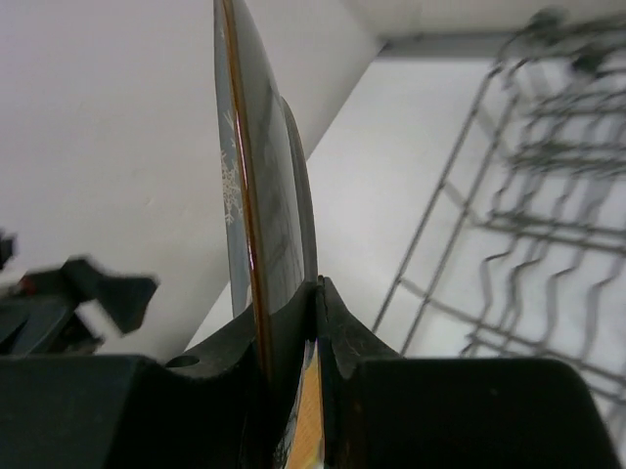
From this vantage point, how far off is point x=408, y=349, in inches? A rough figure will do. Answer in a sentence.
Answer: The estimated depth of point x=408, y=349 from the camera is 16 inches.
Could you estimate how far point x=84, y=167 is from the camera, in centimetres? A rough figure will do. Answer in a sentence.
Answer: Relative to the camera, point x=84, y=167 sits at a depth of 55 centimetres.
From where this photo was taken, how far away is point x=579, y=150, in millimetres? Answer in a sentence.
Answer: Point x=579, y=150 appears at a camera distance of 374 millimetres.
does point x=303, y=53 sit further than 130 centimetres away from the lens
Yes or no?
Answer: no
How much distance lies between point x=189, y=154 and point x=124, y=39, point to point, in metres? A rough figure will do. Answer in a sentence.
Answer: The real-world distance between point x=189, y=154 and point x=124, y=39 is approximately 0.18 metres.
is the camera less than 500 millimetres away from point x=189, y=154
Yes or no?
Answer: no
